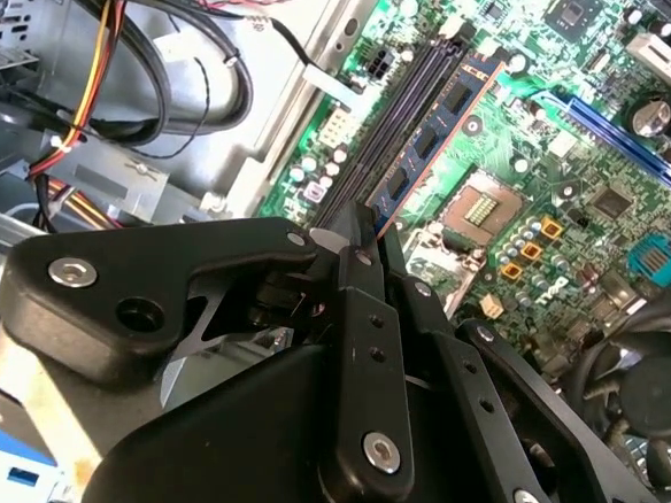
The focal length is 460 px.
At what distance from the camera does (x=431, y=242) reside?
0.951 feet

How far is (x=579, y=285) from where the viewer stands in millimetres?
310

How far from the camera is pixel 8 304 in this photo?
6.5 centimetres

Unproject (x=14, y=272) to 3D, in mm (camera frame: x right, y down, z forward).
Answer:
(-45, 3, 64)

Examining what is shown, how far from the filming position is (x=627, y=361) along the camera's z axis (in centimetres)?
25.7

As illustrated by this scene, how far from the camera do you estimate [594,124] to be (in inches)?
9.52

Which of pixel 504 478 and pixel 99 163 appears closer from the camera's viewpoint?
pixel 504 478

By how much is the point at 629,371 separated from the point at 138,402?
266 mm

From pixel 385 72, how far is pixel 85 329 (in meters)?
0.212

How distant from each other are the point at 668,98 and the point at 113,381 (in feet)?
0.978

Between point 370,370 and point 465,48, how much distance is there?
20.8 cm

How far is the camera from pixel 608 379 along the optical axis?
0.844 feet

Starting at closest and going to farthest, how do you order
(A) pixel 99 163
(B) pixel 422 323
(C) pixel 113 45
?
(B) pixel 422 323 → (C) pixel 113 45 → (A) pixel 99 163

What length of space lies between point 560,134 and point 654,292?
0.375ft

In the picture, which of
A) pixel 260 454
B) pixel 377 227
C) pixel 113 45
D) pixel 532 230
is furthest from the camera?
pixel 532 230

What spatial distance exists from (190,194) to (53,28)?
114 mm

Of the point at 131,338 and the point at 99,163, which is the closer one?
the point at 131,338

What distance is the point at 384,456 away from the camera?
0.204 ft

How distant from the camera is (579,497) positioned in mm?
79

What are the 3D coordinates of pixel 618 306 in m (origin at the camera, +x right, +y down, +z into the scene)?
(0.194, 0.037, 0.304)

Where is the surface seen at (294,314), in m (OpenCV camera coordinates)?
(-0.010, 0.015, 0.110)

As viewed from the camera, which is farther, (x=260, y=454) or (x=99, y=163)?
(x=99, y=163)

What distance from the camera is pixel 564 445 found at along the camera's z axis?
0.088 metres
